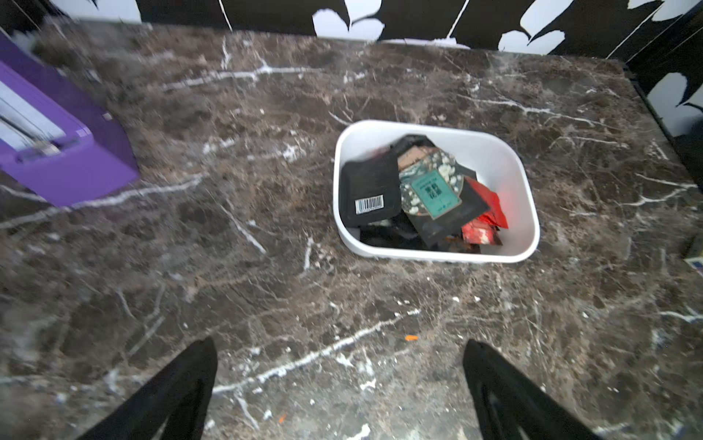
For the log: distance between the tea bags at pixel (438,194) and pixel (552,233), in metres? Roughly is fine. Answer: I'd say 0.22 m.
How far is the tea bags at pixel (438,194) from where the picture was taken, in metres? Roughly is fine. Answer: Maybe 0.29 m.
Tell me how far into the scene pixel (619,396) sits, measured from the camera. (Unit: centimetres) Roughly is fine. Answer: 29 cm, roughly.
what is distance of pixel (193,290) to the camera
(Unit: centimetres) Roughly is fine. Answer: 28 cm or so.
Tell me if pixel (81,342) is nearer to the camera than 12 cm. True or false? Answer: False.
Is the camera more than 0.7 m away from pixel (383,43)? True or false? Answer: False.
